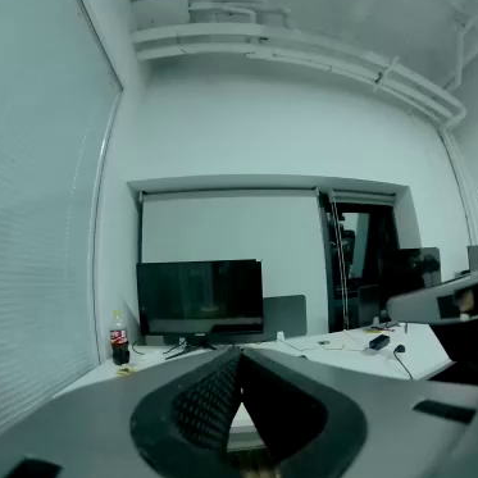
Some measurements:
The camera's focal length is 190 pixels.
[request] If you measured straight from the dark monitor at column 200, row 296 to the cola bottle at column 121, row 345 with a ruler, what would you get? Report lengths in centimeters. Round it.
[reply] 43 cm.
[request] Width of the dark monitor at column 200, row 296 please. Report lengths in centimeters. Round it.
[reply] 35 cm.
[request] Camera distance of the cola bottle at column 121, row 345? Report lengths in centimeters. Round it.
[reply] 74 cm.
